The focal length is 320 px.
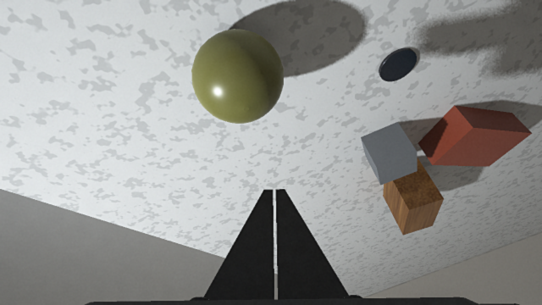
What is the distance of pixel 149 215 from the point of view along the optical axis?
247 millimetres

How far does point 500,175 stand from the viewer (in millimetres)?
340

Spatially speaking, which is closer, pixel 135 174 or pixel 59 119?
pixel 59 119

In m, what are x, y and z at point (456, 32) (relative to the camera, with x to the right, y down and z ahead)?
(0.101, -0.065, 0.173)

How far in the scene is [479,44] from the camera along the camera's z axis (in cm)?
18.4

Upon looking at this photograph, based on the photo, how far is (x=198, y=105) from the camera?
0.566 ft

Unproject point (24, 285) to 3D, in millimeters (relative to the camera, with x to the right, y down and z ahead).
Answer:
(-1397, 750, 1803)

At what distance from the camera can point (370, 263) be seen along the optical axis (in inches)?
19.39

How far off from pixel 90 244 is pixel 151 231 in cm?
163.0

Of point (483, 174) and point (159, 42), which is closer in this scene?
point (159, 42)

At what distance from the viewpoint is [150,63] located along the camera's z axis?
5.77 inches

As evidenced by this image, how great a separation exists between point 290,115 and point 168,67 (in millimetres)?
77

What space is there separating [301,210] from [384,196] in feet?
0.268

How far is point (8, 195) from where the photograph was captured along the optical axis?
120.3 cm

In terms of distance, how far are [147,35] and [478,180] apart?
34.8cm

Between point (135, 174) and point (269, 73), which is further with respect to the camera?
point (135, 174)

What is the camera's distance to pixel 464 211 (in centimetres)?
40.4
